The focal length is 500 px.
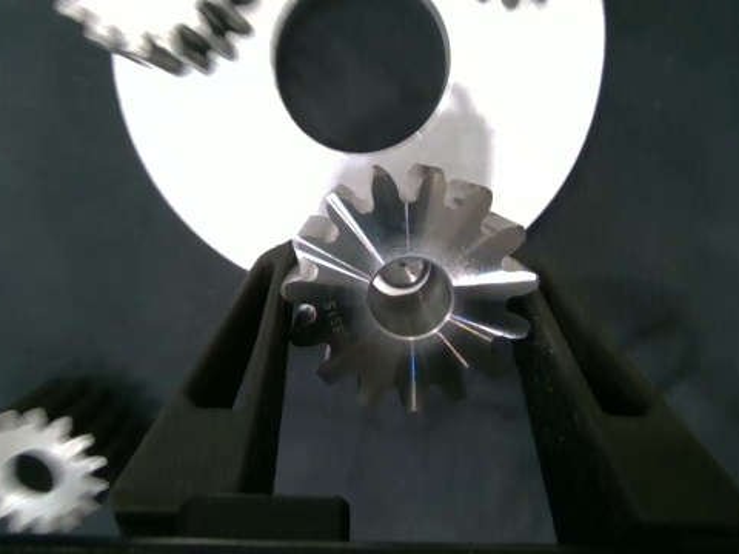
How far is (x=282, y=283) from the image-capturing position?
0.329 feet

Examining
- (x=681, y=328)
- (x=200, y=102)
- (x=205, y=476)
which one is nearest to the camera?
(x=205, y=476)

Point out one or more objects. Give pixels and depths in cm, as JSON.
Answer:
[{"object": "round silver plate", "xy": [177, 170], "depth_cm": 14.6}, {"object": "larger gear", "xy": [411, 288], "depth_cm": 10.5}, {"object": "smaller gear", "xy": [30, 470], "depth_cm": 14.7}]

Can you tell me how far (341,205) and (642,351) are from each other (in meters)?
0.128

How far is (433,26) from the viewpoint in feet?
0.476

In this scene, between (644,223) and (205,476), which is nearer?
(205,476)

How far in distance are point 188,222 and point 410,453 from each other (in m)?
0.107

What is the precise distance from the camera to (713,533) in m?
0.064

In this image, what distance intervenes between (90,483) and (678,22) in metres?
0.222

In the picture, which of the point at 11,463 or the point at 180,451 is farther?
the point at 11,463

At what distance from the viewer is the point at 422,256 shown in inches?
3.79

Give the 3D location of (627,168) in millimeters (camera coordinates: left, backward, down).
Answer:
(-80, -156, -34)

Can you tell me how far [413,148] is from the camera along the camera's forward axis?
0.149 meters

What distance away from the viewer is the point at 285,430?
0.560 ft

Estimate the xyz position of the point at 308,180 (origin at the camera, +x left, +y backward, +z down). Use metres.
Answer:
(0.018, -0.149, -0.029)

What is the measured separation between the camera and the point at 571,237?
160 millimetres

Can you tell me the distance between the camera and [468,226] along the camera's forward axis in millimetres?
95

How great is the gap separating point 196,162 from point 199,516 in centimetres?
11.0
